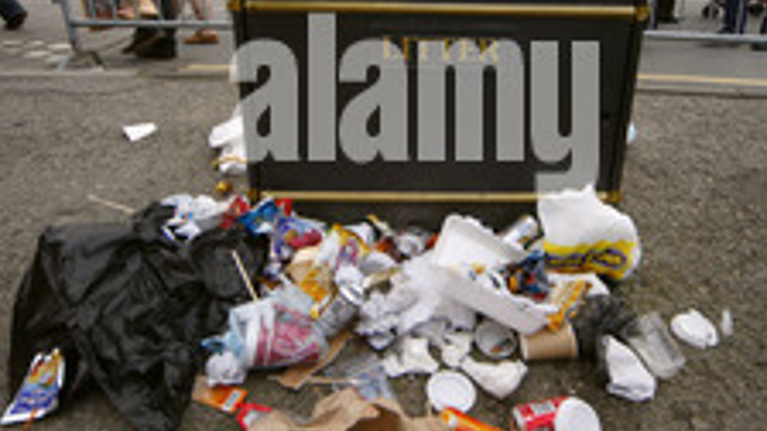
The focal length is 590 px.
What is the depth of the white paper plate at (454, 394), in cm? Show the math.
Edges: (425, 393), (478, 393)
Real span ≈ 14.4 cm
Apparent span = 478 - 425 = 53 px
Depth = focal length * real span / apparent span = 590 * 14.4 / 53 = 160.3 cm
